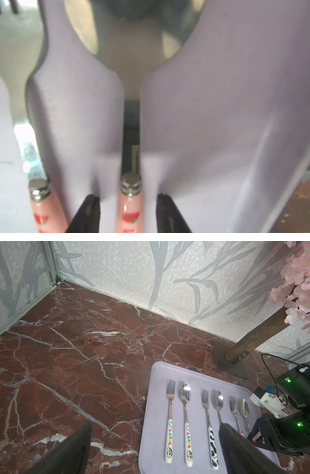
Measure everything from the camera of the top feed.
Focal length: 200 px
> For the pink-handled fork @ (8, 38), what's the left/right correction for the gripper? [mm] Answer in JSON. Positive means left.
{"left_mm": 38}
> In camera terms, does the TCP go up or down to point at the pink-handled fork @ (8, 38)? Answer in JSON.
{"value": "up"}
